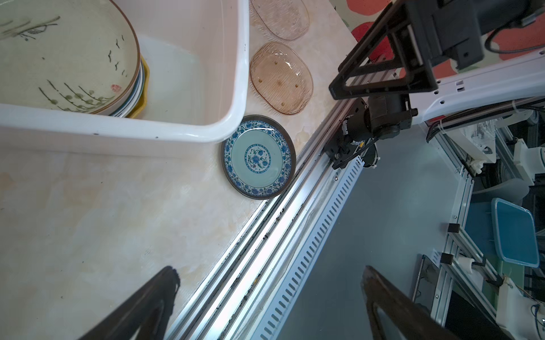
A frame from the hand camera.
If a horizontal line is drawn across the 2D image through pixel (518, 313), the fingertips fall above it.
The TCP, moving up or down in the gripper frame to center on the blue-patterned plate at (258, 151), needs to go 2 inches down.
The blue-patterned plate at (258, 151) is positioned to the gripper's left.
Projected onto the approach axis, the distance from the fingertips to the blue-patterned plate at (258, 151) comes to 11 inches.
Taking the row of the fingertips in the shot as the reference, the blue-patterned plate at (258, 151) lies above it.
